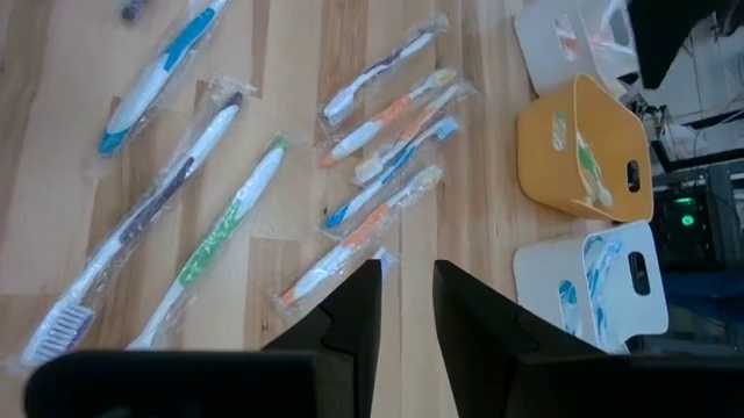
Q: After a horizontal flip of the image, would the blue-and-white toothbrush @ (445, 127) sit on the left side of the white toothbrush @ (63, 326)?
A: Yes.
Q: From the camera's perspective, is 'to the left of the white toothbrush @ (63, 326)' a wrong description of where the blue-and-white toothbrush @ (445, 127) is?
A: Yes.
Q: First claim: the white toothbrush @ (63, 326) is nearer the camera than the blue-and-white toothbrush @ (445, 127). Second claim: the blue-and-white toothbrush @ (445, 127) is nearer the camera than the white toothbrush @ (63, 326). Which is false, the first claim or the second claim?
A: The second claim.
